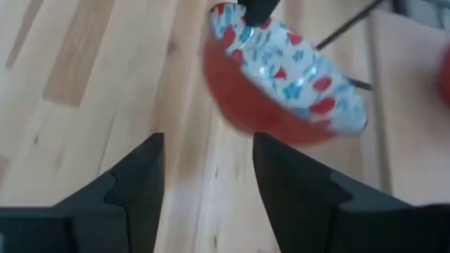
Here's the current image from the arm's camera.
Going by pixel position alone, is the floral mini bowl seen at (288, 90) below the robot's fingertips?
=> No
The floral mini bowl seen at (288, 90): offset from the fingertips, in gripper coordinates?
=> Right by 71 mm, then down by 23 mm, then forward by 117 mm
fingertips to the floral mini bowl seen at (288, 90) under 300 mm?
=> Yes
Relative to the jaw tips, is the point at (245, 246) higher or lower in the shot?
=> Lower
